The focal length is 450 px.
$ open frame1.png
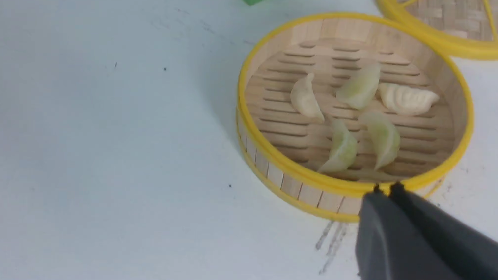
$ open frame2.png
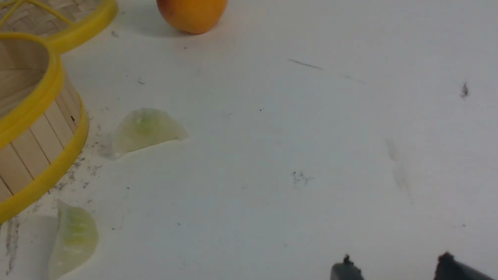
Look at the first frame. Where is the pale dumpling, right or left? Right
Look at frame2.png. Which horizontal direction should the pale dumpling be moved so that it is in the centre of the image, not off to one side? Right
